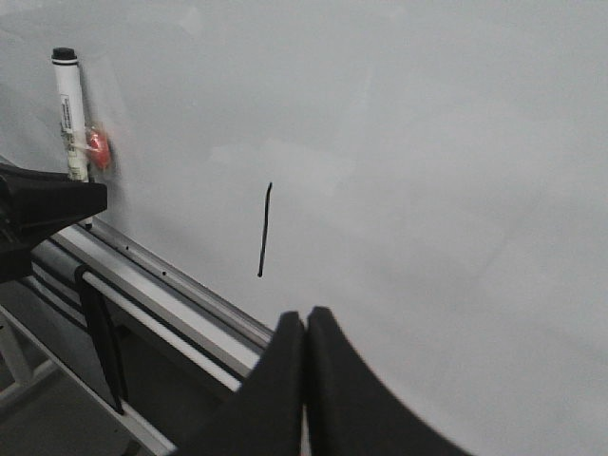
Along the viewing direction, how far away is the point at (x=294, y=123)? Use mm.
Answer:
237 mm
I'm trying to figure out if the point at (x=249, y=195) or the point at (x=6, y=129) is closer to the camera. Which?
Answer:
the point at (x=249, y=195)
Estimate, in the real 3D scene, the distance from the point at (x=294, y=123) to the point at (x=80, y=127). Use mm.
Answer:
186 mm
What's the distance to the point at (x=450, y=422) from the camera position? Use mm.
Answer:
279 mm
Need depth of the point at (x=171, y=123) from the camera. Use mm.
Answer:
293 mm
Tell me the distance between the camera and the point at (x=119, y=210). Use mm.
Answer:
389 mm
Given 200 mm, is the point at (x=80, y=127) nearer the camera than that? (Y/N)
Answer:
N
